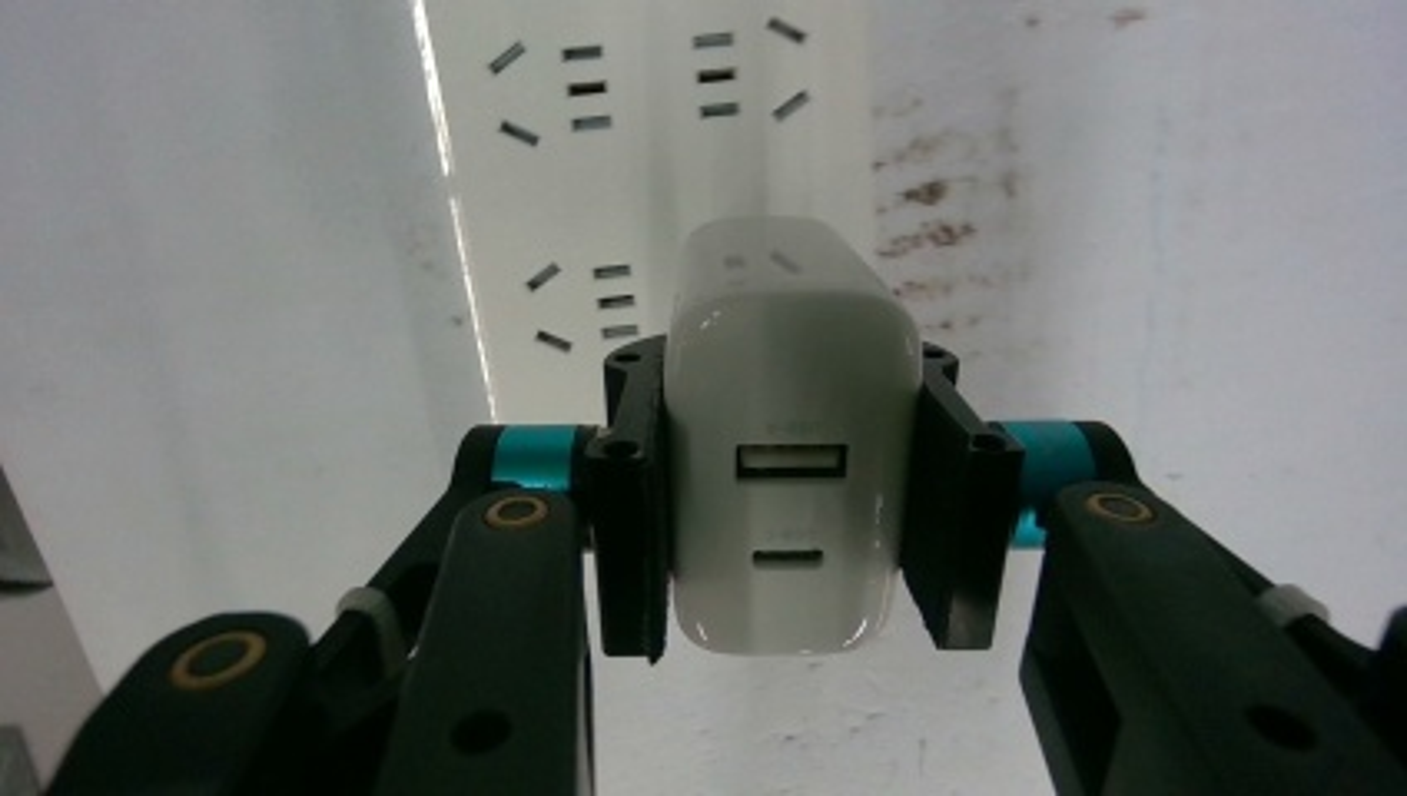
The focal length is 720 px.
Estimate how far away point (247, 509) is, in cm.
19.0
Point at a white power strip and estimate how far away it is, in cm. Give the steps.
Pixel: (648, 117)
Edge pixels: (455, 212), (870, 199)
Apparent size = sqrt((870 - 455)^2 + (212 - 199)^2) = 415 px
Physical size ≈ 8.5 cm
Distance = focal length * physical size / apparent size = 720 * 8.5 / 415 = 14.7 cm
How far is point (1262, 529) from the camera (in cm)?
21.4
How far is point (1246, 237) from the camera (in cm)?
18.6
